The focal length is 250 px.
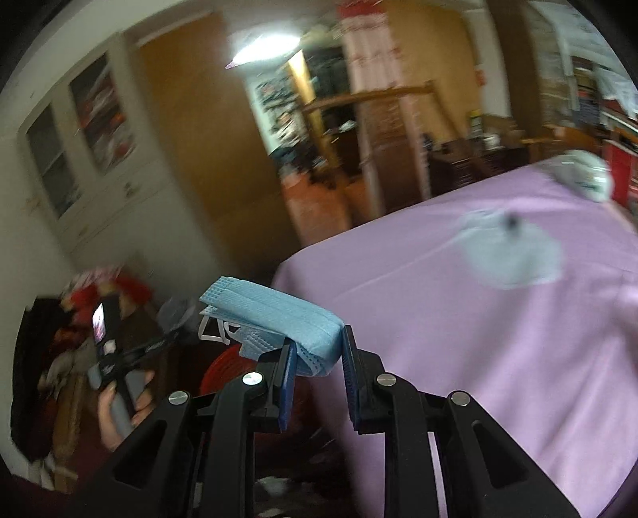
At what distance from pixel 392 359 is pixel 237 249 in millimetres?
1583

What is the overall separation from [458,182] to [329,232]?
1.176 metres

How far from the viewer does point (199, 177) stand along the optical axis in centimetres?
130.3

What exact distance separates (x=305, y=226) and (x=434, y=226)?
2107mm

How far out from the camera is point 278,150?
3.745 m

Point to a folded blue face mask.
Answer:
(271, 314)

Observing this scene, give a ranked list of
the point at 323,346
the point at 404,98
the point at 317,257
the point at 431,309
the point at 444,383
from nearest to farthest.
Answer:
the point at 323,346, the point at 444,383, the point at 431,309, the point at 317,257, the point at 404,98

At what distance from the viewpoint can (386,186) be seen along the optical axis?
0.802 metres

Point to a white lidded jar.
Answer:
(586,175)

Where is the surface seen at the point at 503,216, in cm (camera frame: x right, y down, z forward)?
(27.5, -8.3, 28.7)

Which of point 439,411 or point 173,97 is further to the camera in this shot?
point 173,97

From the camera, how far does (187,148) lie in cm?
117.8

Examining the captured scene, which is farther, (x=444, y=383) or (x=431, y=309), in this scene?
(x=431, y=309)

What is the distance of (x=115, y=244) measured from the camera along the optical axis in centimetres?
94.4

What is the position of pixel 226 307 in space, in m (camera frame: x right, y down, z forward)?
(-0.048, 0.018, 0.119)

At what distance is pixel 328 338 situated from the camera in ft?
0.383

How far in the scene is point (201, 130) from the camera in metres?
1.160

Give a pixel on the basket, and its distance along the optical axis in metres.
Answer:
[223,366], 0.463 metres

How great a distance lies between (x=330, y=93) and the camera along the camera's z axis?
2985 millimetres

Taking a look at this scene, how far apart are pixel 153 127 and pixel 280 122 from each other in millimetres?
3357
